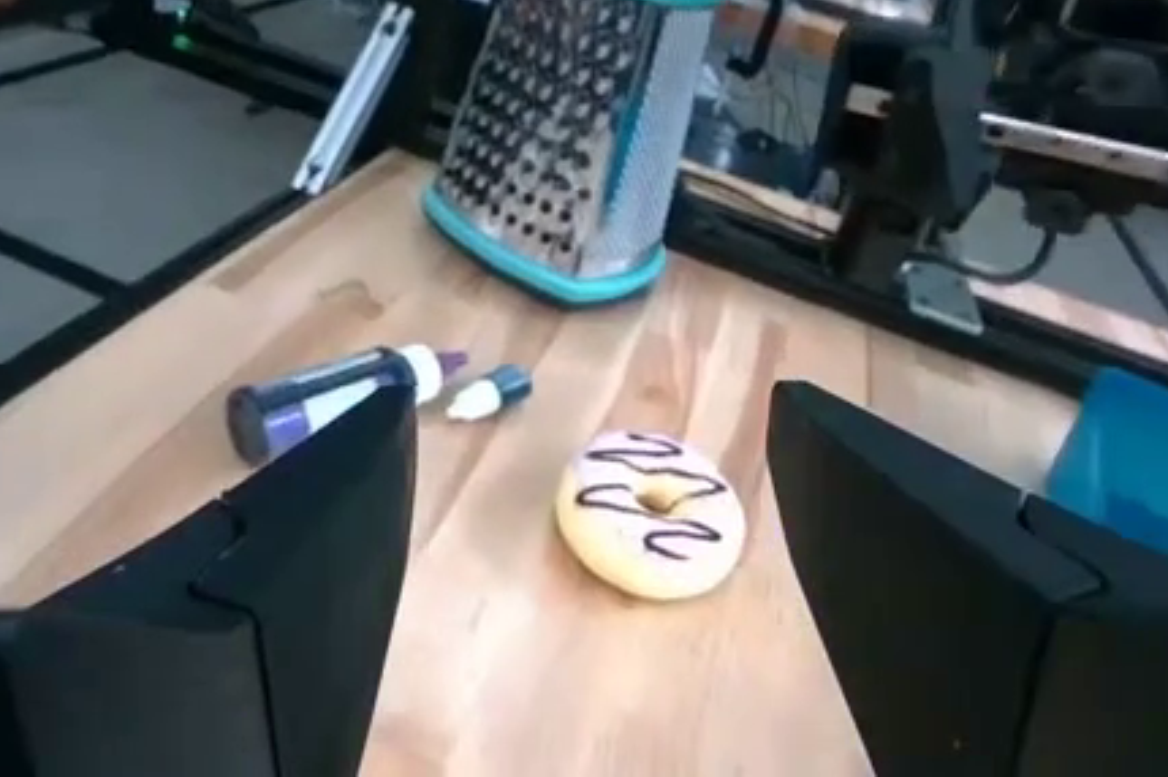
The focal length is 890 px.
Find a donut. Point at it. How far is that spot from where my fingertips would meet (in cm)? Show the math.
Where the fingertips would meet: pixel (615, 432), depth ≈ 10.9 cm
Donut: pixel (647, 503), depth ≈ 38.2 cm
Forward = object depth − fingertip depth = 38.2 − 10.9 = 27.3 cm
Right of the fingertips ≈ 4.0 cm
Down from the fingertips ≈ 7.7 cm
Straight-line distance = √(forward² + right² + down²) = √(27.3² + 4.0² + 7.7²) = 28.6 cm
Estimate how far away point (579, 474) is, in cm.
38.0
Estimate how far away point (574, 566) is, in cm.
37.0
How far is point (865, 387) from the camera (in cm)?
54.5
